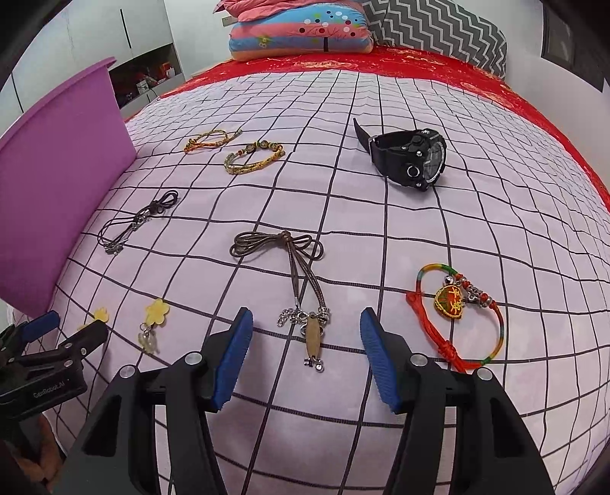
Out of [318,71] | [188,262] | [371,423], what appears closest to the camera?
[371,423]

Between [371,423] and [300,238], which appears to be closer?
[371,423]

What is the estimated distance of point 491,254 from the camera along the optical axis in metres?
0.137

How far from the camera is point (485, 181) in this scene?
0.185 metres

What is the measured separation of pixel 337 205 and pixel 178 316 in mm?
141

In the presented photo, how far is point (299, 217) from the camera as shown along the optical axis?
174 mm

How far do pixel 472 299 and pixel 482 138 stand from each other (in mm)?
295

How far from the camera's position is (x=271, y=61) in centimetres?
68.8

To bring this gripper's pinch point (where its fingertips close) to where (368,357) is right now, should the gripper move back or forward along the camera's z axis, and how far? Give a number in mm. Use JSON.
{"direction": "back", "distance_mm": 25}

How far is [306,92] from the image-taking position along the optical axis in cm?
35.5

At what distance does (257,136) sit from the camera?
252 millimetres

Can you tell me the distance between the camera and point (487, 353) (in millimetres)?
103

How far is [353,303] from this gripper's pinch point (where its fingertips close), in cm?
2.9

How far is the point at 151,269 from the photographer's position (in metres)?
0.159

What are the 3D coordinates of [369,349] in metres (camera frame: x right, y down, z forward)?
(0.030, 0.043, 0.103)

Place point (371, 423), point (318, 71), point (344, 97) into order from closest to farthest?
1. point (371, 423)
2. point (344, 97)
3. point (318, 71)

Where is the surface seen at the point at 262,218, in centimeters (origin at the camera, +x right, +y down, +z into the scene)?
(-3.4, -3.2, 17.6)

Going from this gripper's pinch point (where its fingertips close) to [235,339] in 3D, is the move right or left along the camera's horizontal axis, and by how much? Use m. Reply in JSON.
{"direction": "left", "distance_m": 0.031}

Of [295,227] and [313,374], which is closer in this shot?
[313,374]

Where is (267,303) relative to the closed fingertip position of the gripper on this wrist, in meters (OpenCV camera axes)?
(-0.024, -0.011, 0.007)

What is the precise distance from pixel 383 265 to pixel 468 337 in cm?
7.3

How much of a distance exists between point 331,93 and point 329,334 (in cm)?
40.9

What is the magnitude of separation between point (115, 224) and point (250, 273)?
19.0 centimetres

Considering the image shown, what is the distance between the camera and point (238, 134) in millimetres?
265

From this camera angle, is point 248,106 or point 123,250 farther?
point 248,106

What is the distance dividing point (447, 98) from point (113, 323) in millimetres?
649

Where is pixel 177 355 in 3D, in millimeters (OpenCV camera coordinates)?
(-79, 59, 120)
